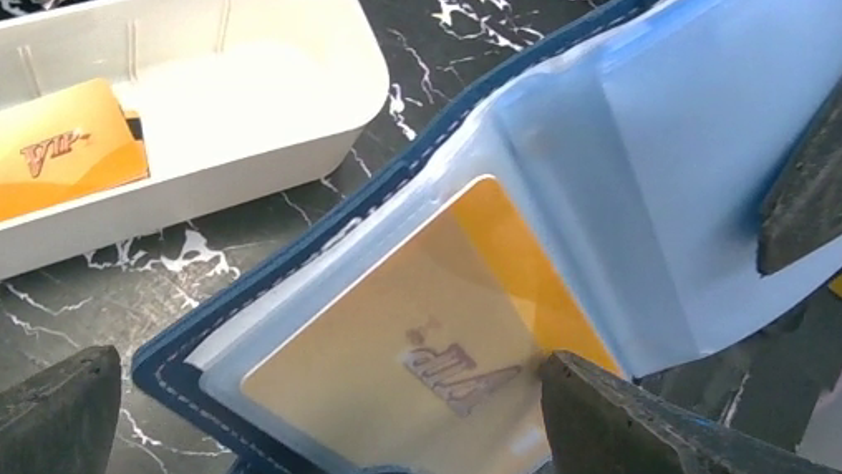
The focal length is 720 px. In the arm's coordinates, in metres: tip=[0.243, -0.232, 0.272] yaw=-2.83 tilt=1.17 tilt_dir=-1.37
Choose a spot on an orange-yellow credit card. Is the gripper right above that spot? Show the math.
Orange-yellow credit card: at (401, 382)
Spot straight below the gripper: (326, 365)
Error right in the picture ≈ 0.009 m
Error up in the picture ≈ -0.006 m
Picture right, in the arm's axes = (cos(yaw), sin(yaw)) = (cos(-2.83), sin(-2.83)) = (-0.952, -0.307)
Picture up, in the arm's axes = (-sin(yaw), cos(yaw)) = (0.307, -0.952)
Move = error right × picture right + error up × picture up = 0.009 × (-0.952, -0.307) + (-0.006) × (0.307, -0.952) = (-0.010, 0.003) m
Target = tip + move = (0.243, -0.232) + (-0.010, 0.003) = (0.233, -0.229) m
Length of the move = √((-0.010)² + 0.003²) = 0.010 m
Lined up (within 0.02 m)? 0.010 < 0.02, so yes
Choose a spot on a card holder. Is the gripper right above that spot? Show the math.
Card holder: at (632, 131)
Spot straight below the gripper: (326, 365)
Error right in the picture ≈ 0.035 m
Error up in the picture ≈ 0.030 m
Picture right, in the arm's axes = (cos(yaw), sin(yaw)) = (cos(-2.83), sin(-2.83)) = (-0.952, -0.307)
Picture up, in the arm's axes = (-sin(yaw), cos(yaw)) = (0.307, -0.952)
Move = error right × picture right + error up × picture up = 0.035 × (-0.952, -0.307) + 0.030 × (0.307, -0.952) = (-0.024, -0.039) m
Target = tip + move = (0.243, -0.232) + (-0.024, -0.039) = (0.219, -0.271) m
Length of the move = √((-0.024)² + (-0.039)²) = 0.046 m
Lined up (within 0.02 m)? 0.046 ≥ 0.02, so no
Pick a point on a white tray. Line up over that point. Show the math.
White tray: at (236, 50)
Spot straight below the gripper: (326, 365)
Error right in the picture ≈ 0.000 m
Error up in the picture ≈ 0.231 m
Picture right, in the arm's axes = (cos(yaw), sin(yaw)) = (cos(-2.83), sin(-2.83)) = (-0.952, -0.307)
Picture up, in the arm's axes = (-sin(yaw), cos(yaw)) = (0.307, -0.952)
Move = error right × picture right + error up × picture up = 0.000 × (-0.952, -0.307) + 0.231 × (0.307, -0.952) = (0.071, -0.220) m
Target = tip + move = (0.243, -0.232) + (0.071, -0.220) = (0.314, -0.452) m
Length of the move = √(0.071² + (-0.220)²) = 0.231 m
Lined up already (within 0.02 m)? 0.231 ≥ 0.02, so no
